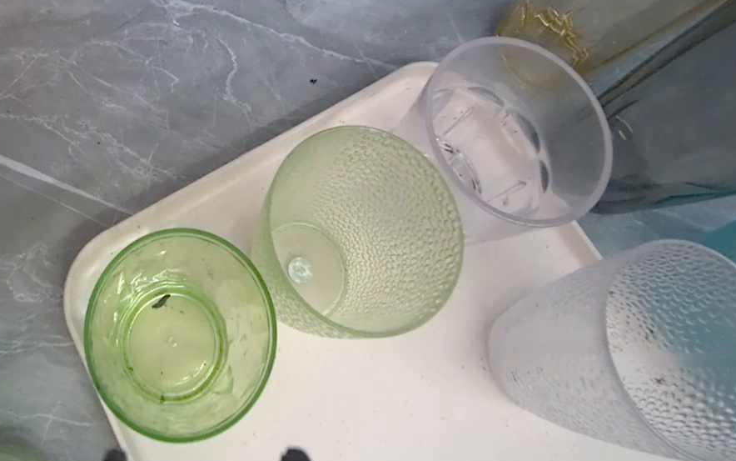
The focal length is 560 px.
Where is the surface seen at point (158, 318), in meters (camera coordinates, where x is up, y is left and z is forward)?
(-0.042, 0.106, 0.273)

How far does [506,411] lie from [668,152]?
14.4 cm

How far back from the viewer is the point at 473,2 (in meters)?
0.40

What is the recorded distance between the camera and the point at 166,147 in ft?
0.99

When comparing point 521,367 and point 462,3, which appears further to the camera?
point 462,3

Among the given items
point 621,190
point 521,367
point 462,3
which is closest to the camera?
point 521,367

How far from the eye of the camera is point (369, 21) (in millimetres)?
370

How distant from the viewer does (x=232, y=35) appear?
334 mm

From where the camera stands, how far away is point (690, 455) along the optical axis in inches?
9.66

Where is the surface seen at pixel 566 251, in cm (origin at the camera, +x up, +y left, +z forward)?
(-0.8, -10.6, 37.1)

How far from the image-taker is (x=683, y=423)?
0.814 feet

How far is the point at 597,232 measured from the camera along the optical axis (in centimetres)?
38.8

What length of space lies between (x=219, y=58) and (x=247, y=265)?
159mm

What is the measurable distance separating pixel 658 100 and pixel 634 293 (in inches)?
4.12

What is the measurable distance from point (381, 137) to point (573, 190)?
10.0 centimetres

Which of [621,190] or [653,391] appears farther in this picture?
[621,190]

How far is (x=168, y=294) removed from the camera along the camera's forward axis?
0.28 m

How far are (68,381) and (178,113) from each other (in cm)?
14.9

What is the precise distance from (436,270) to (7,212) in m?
0.22

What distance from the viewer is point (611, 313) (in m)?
0.25

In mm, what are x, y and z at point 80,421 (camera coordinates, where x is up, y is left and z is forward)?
(-88, 139, 256)

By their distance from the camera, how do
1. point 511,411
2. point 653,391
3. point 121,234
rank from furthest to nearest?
point 511,411
point 121,234
point 653,391

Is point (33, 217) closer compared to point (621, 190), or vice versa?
point (33, 217)
